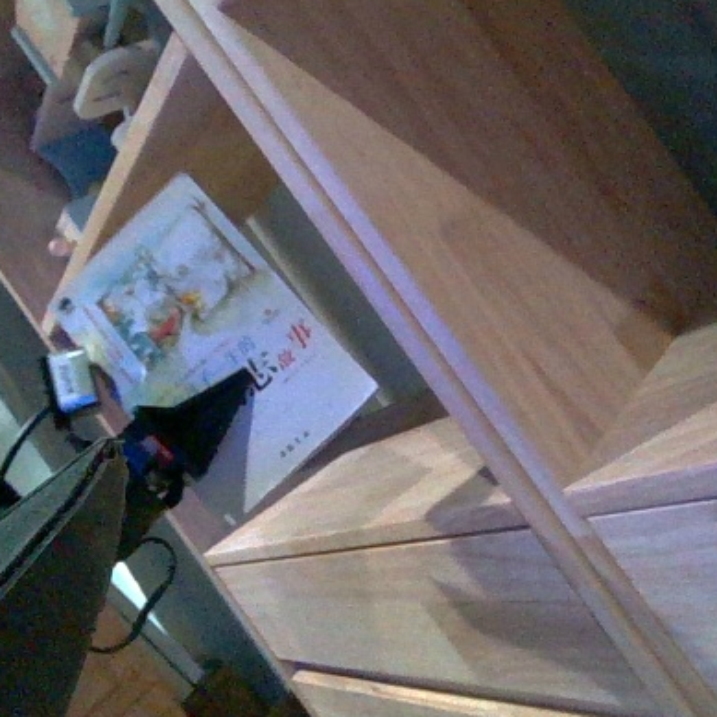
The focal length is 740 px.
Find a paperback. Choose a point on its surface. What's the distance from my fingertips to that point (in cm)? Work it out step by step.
Where the fingertips would meet: at (417, 465), depth ≈ 10.0 cm
Paperback: at (214, 338), depth ≈ 49.6 cm
Forward = object depth − fingertip depth = 49.6 − 10.0 = 39.6 cm
Right of the fingertips ≈ -10.6 cm
Down from the fingertips ≈ 0.3 cm
Straight-line distance = √(forward² + right² + down²) = √(39.6² + (-10.6)² + 0.3²) = 41.0 cm
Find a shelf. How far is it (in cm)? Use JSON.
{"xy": [378, 218], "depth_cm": 38.2}
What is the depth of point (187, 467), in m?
0.484
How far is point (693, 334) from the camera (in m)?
0.488
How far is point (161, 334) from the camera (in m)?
0.505
